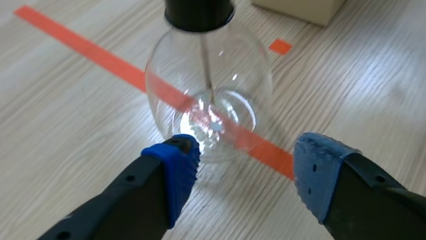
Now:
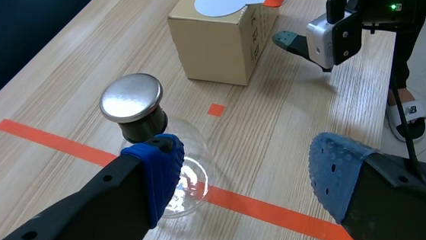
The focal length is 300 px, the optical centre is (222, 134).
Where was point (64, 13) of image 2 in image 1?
out of view
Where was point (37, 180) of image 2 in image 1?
[44, 80]
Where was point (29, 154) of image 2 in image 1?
[42, 48]
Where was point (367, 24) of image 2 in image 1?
out of view
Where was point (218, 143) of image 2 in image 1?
[276, 86]
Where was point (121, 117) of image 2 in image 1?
out of view
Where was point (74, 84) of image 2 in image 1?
out of view
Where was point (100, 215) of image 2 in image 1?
on the gripper
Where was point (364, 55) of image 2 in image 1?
out of view
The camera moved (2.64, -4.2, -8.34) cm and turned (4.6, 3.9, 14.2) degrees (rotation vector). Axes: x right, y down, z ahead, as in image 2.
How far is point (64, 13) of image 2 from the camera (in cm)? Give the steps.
Same point in image 1: out of view, so can't triangulate
Depth ~ 60.3 cm
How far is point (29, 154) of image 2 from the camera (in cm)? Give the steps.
Same point in image 1: (42, 48)
Lens distortion: small
Corrected for the turn = (42, 48) rotated by (-4.6, -3.9, -14.2) degrees = (3, 120)
Parallax in y = 120 - 154 = -34 px
Pixels from centre = 120 - 134 = -14 px
Depth = (focal length * move down - pixels from centre * move ahead) / parallax = (300 * (-4.2) - (-14) * (-8.34)) / (-34) = (-1260 - 116.76) / (-34) = -1376.76 / (-34) = 40.5 cm
